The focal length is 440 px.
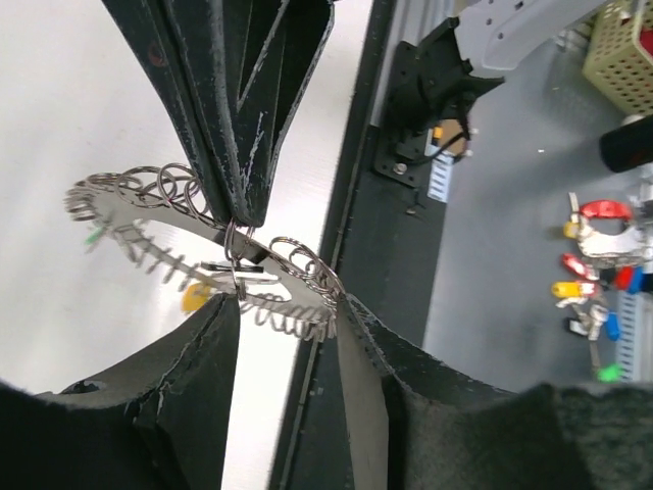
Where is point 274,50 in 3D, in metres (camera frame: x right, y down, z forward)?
(-0.018, -0.066, 0.149)

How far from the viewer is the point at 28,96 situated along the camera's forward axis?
1.318 feet

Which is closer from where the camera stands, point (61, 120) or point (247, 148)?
point (247, 148)

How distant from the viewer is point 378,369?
84 mm

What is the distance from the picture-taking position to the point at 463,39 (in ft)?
1.456

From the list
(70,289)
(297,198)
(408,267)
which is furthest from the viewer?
(408,267)

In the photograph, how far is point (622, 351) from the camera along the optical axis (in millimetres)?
682

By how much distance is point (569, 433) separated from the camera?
0.033 metres

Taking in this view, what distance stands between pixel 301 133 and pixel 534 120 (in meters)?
0.385

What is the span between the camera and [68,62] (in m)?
0.422

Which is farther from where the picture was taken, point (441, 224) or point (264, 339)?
point (441, 224)

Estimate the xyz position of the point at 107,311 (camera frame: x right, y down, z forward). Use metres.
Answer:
(-0.206, 0.063, 0.400)

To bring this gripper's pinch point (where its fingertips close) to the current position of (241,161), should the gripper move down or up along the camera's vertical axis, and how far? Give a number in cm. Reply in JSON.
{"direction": "up", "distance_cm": 4.5}

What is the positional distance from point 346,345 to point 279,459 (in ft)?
1.239

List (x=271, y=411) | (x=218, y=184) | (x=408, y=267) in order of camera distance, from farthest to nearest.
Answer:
(x=408, y=267)
(x=271, y=411)
(x=218, y=184)

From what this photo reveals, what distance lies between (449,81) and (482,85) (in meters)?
0.032

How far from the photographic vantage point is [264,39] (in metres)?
0.140

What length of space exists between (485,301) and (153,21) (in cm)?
55.6

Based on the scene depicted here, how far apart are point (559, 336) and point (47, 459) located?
0.699 meters

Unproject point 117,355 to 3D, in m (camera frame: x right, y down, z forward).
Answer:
(-0.195, 0.104, 0.398)

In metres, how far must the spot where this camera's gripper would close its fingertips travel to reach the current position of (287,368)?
0.335

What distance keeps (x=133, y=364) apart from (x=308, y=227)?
0.421 metres

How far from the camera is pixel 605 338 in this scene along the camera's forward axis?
2.205 ft

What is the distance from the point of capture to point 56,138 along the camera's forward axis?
1.331 ft

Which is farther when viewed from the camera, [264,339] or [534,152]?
[534,152]

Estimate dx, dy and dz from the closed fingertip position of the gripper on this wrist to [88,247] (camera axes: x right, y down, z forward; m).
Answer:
(-0.212, -0.017, 0.253)

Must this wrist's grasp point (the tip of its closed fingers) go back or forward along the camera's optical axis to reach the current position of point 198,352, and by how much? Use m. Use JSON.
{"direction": "back", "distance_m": 0.058}
